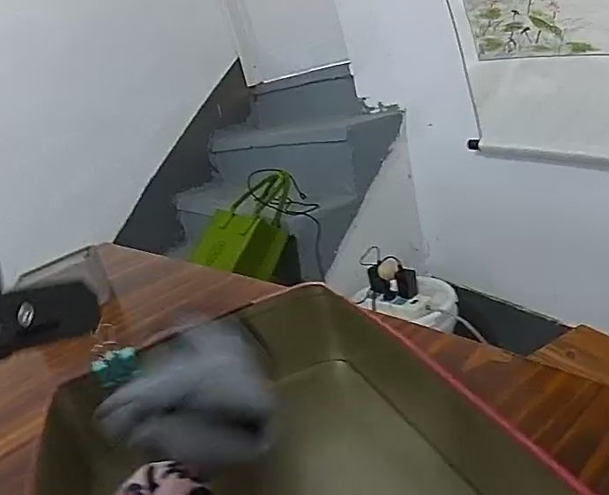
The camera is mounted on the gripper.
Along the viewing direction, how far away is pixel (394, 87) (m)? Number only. 1.50
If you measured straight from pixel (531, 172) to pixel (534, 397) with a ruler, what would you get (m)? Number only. 1.05
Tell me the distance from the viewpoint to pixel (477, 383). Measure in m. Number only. 0.29
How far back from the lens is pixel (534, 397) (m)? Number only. 0.26
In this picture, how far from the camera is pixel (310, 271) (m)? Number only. 1.45
